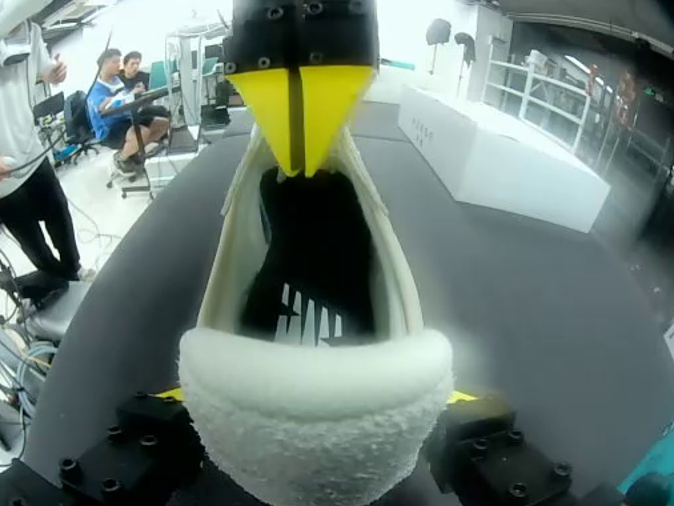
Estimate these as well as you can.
<question>Give me the depth of the spot at (223, 136).</question>
<answer>Around 0.470 m.</answer>
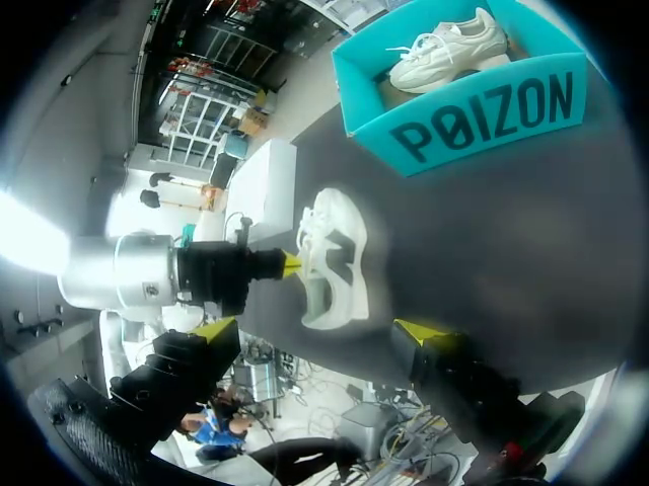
<question>Give me the depth of the spot at (473, 187).</question>
<answer>Around 0.262 m.</answer>
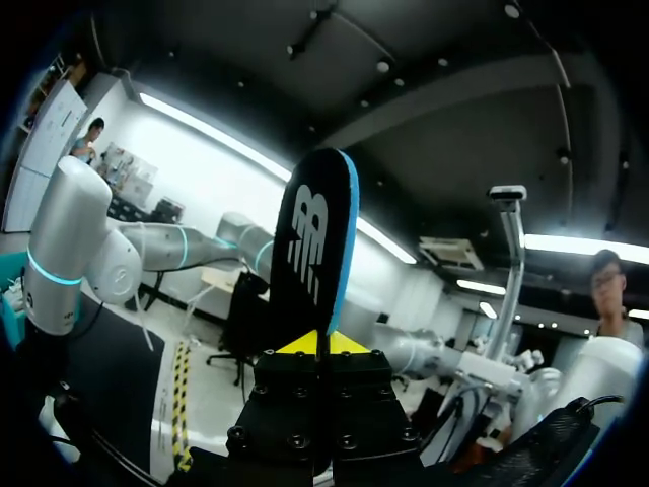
<question>Give me the depth of the spot at (452, 362).</question>
<answer>Around 0.453 m.</answer>
